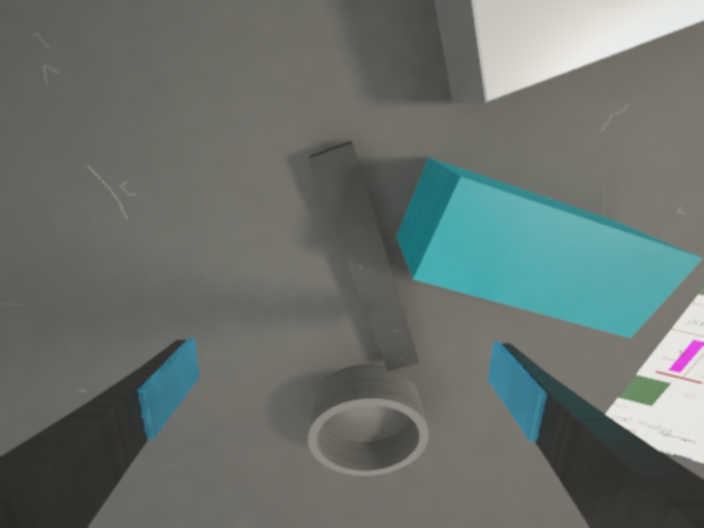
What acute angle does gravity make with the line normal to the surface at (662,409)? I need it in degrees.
13
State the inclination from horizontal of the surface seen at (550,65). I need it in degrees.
0
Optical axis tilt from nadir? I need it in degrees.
27
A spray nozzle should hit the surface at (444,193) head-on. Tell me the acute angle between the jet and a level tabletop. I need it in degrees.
1
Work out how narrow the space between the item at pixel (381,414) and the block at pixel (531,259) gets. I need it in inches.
3
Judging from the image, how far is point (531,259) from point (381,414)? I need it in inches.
5
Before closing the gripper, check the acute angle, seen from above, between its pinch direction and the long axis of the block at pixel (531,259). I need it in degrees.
16
